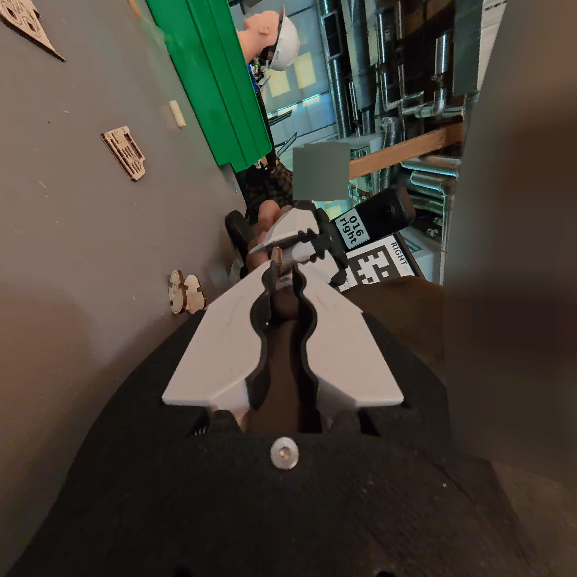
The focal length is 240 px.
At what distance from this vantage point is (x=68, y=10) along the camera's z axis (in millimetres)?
152

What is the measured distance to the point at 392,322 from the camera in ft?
1.047

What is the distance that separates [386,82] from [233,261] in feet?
15.454

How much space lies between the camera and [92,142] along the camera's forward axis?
0.447 feet

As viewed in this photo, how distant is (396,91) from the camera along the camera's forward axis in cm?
366.4

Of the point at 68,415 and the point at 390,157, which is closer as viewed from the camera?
the point at 68,415

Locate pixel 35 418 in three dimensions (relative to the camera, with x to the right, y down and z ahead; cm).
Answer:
(-7.7, 4.0, 7.4)

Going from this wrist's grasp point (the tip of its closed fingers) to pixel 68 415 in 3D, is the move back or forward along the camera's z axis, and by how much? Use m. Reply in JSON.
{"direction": "back", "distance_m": 0.070}

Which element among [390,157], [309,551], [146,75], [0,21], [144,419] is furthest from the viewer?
[390,157]

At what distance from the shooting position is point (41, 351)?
0.081 meters

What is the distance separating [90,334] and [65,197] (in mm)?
63

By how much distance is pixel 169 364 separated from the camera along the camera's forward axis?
7.4 cm

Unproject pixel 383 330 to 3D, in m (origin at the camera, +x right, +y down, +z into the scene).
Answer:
(0.034, 0.015, 0.087)

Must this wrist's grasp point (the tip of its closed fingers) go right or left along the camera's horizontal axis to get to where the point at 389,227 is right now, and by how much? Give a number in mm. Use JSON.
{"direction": "right", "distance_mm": 107}

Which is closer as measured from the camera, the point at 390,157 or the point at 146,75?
the point at 146,75

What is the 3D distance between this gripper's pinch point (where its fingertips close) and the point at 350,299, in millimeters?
240

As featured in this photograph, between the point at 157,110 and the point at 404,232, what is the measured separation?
13.351 ft

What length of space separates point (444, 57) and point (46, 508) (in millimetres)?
3441

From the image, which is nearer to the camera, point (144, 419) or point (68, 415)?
point (144, 419)

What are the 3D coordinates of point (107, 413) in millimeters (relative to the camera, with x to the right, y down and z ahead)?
(-45, 32, 61)

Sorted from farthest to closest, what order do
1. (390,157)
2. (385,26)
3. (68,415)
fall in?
1. (385,26)
2. (390,157)
3. (68,415)

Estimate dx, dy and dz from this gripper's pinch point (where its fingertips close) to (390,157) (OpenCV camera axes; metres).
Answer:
(1.137, -1.447, 2.537)

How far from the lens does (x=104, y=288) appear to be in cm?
11.3

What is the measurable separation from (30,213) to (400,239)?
0.952 metres

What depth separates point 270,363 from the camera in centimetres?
24.3

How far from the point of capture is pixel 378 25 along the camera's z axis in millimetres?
3333

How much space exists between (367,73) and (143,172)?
562.5cm
